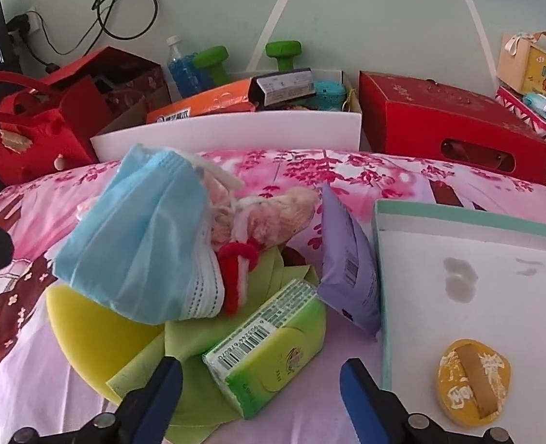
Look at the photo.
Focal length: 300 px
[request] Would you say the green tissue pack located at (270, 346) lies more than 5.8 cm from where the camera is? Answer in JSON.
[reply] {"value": true}
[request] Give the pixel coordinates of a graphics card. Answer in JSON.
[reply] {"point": null}
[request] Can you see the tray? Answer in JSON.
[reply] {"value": true}
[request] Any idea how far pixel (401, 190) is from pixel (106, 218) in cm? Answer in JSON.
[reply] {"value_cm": 26.5}
